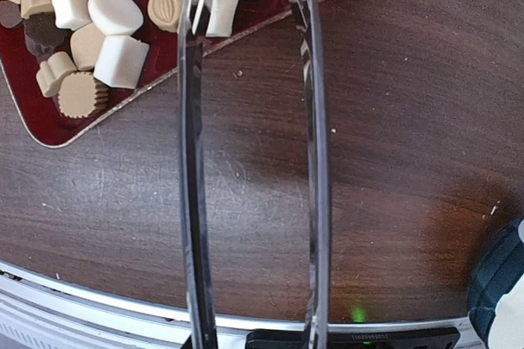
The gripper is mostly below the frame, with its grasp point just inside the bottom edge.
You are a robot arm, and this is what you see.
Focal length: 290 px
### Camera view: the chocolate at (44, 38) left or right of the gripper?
left

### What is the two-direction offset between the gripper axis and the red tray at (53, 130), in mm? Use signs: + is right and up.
(-132, 55)

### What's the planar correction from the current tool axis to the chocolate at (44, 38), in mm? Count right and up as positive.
(-126, 114)

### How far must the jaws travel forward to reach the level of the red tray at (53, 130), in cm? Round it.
10

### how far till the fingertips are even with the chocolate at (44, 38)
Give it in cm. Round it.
9

